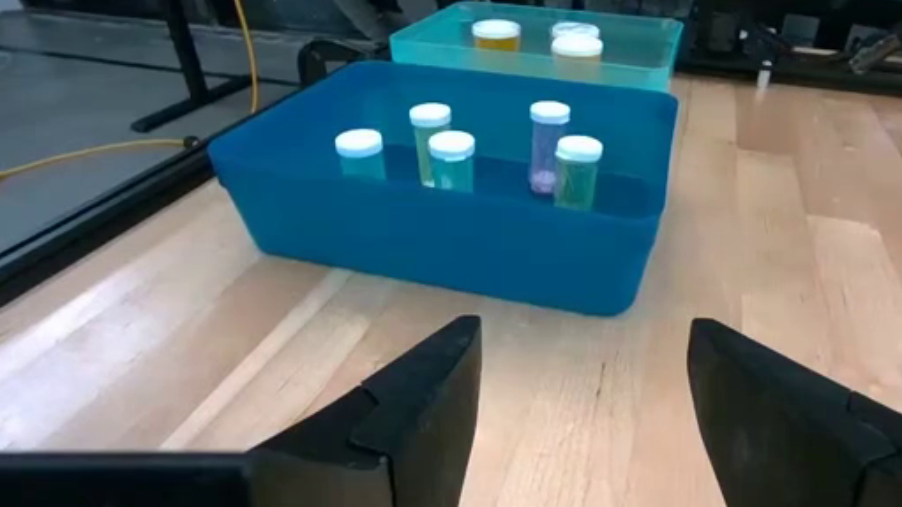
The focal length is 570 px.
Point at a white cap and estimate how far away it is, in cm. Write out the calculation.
Location: (359, 143)
Opposite edges: (336, 143), (382, 143)
Apparent size = 382 - 336 = 46 px
Real size: about 2.7 cm
Distance from the camera = focal length * real size / apparent size = 570 * 2.7 / 46 = 33.5 cm
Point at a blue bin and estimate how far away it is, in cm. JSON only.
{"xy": [491, 242], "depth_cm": 29.9}
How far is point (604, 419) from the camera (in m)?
0.260
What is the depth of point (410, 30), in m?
0.528
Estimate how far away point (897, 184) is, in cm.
45.7
